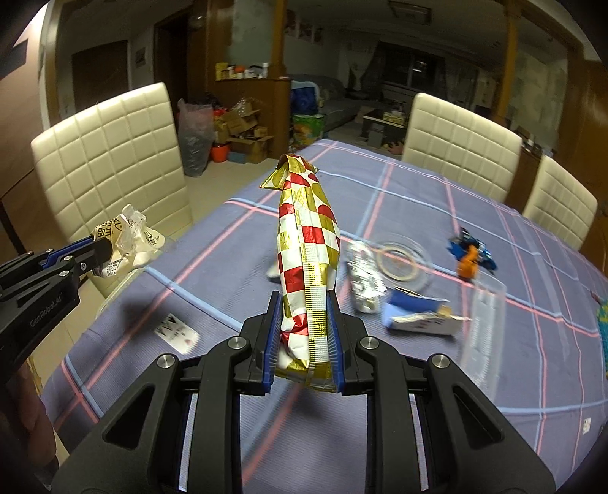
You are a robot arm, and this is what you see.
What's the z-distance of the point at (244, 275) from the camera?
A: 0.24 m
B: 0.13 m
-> A
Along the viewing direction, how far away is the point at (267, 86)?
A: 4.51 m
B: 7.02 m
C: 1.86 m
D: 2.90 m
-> C
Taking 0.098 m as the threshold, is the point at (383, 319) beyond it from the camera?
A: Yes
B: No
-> A
